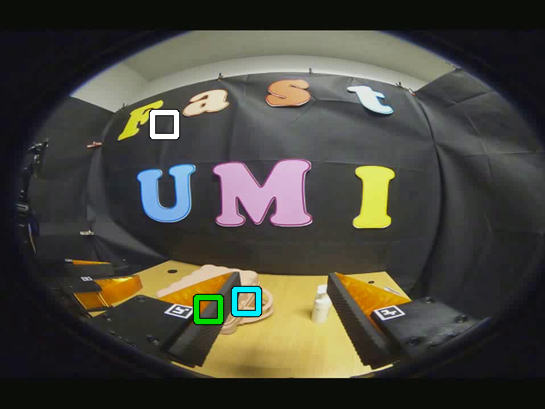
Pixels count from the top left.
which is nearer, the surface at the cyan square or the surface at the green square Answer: The surface at the green square
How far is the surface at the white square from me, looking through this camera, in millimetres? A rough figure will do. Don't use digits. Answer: Six hundred four millimetres
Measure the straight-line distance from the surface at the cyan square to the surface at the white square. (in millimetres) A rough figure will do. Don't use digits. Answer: Eight hundred ninety-nine millimetres
